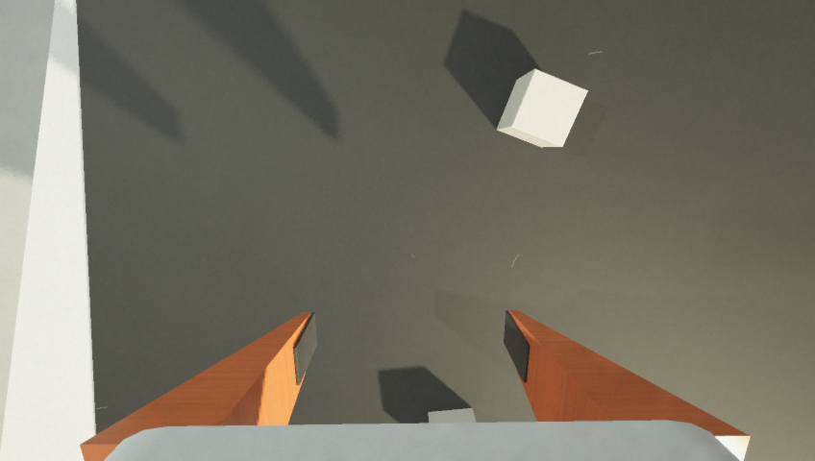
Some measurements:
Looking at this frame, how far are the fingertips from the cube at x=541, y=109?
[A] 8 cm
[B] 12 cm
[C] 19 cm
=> B
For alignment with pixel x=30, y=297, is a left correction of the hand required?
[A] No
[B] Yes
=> B
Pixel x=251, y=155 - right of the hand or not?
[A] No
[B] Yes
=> A
